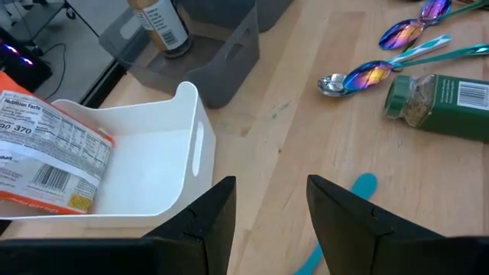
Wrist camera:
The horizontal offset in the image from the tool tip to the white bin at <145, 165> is 13.5 cm to the left.
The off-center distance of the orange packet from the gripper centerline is 20.2 cm to the left.
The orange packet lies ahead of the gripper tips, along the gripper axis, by 11.8 cm.
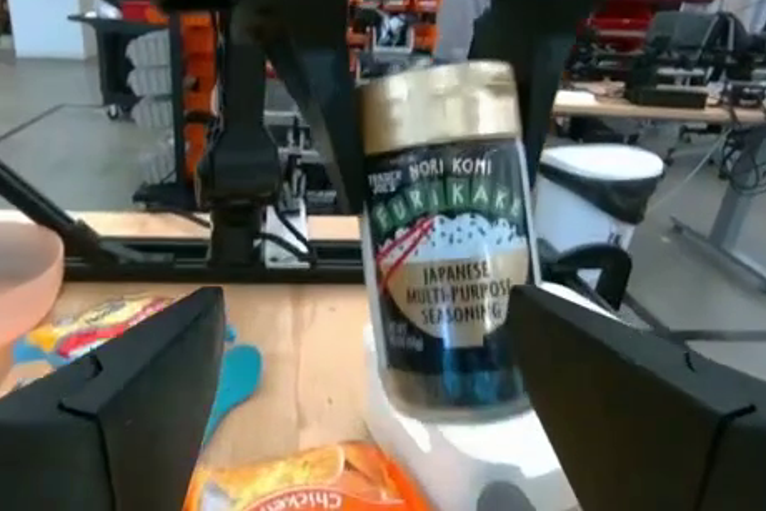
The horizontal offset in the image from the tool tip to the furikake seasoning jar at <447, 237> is 3.1 cm to the right.
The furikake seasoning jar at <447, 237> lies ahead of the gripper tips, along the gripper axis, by 5.7 cm.
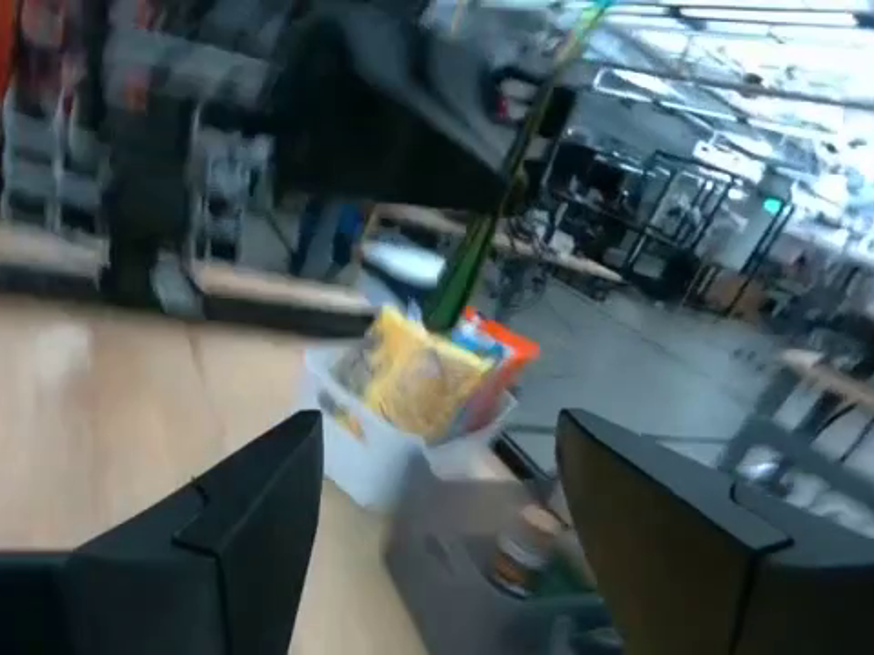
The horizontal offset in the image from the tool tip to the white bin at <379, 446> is 1.4 cm to the left.
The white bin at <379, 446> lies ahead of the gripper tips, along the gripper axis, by 29.9 cm.
